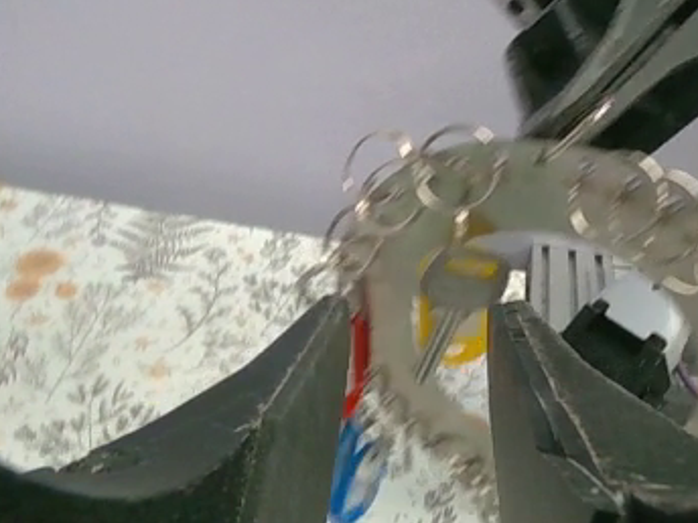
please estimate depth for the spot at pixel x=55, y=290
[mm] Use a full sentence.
As far as I can tell, the spot at pixel x=55, y=290 is 772 millimetres from the camera.
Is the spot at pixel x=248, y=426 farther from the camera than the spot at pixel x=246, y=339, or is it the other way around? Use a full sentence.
Of the pair the spot at pixel x=248, y=426 and the spot at pixel x=246, y=339, the one farther out is the spot at pixel x=246, y=339.
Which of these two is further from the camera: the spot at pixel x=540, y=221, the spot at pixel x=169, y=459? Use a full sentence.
Out of the spot at pixel x=540, y=221 and the spot at pixel x=169, y=459, the one further from the camera is the spot at pixel x=540, y=221.
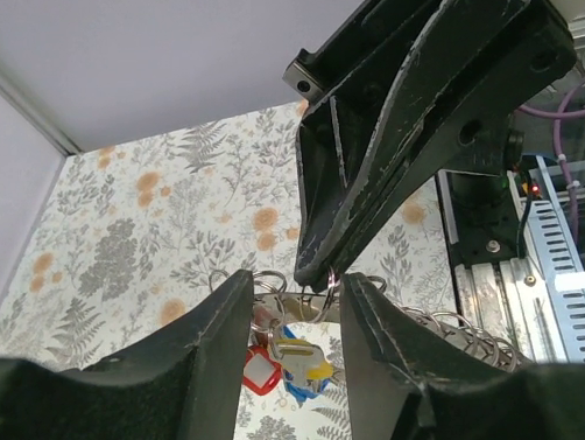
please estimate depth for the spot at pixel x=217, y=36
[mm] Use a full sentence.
As far as I can tell, the spot at pixel x=217, y=36 is 758 millimetres from the camera.
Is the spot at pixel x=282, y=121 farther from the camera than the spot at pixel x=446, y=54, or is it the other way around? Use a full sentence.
Of the pair the spot at pixel x=282, y=121 and the spot at pixel x=446, y=54, the one farther out is the spot at pixel x=282, y=121.
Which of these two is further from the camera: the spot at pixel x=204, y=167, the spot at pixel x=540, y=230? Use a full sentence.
Out of the spot at pixel x=204, y=167 and the spot at pixel x=540, y=230, the one further from the camera is the spot at pixel x=204, y=167.
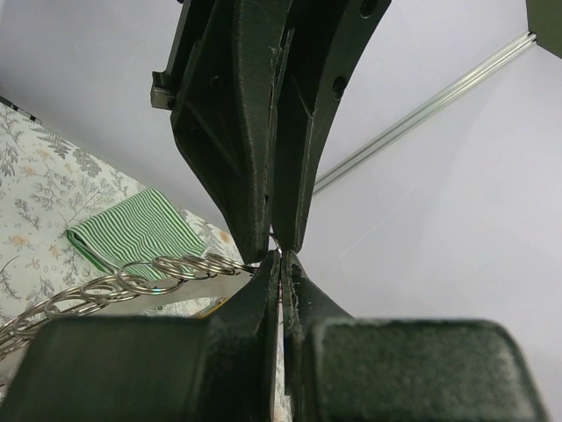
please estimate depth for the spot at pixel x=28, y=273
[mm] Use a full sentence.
As far as I can tell, the spot at pixel x=28, y=273 is 437 millimetres from the camera.
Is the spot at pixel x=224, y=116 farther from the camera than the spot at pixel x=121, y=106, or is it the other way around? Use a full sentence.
Of the pair the spot at pixel x=224, y=116 and the spot at pixel x=121, y=106, the one farther out is the spot at pixel x=121, y=106.
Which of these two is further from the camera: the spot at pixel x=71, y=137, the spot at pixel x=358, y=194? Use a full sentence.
Out of the spot at pixel x=71, y=137 and the spot at pixel x=358, y=194, the one further from the camera is the spot at pixel x=358, y=194.
